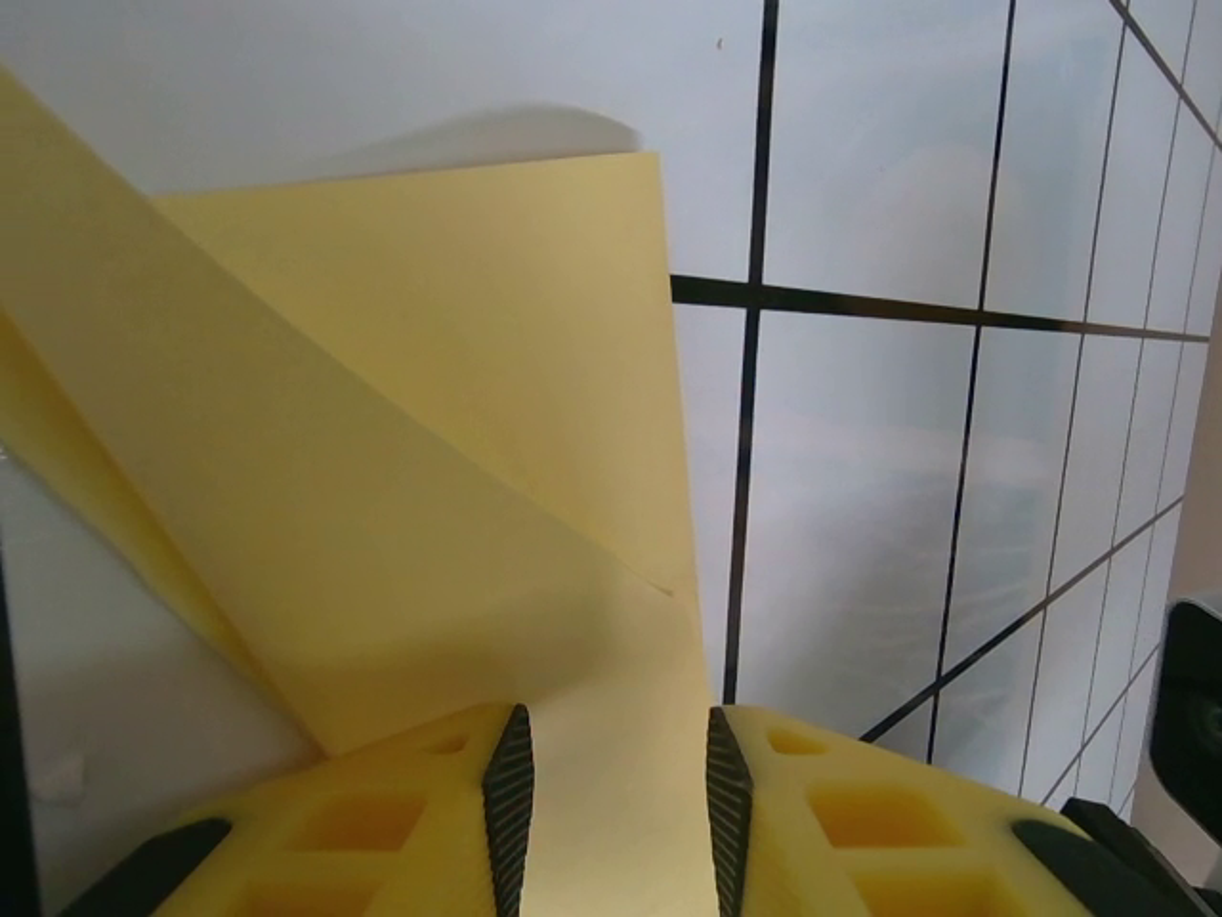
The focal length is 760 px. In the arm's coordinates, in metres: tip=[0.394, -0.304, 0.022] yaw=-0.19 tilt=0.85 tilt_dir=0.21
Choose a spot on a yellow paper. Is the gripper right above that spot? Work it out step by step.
Yellow paper: pixel (440, 383)
Where the gripper would land: (552, 705)
Gap right in the picture ~ -0.017 m
Gap up in the picture ~ 0.044 m
Picture right, in the arm's axes = (cos(yaw), sin(yaw)) = (cos(-0.19), sin(-0.19)) = (0.982, -0.189)
Picture up, in the arm's axes = (-sin(yaw), cos(yaw)) = (0.189, 0.982)
Move = gap right * picture right + gap up * picture up = -0.017 * (0.982, -0.189) + 0.044 * (0.189, 0.982) = (-0.008, 0.046) m
Target = tip + move = (0.394, -0.304) + (-0.008, 0.046) = (0.386, -0.258) m
Length of the move = sqrt((-0.008)**2 + 0.046**2) = 0.047 m
Lined up (within 0.02 m)? 0.047 >= 0.02, so no
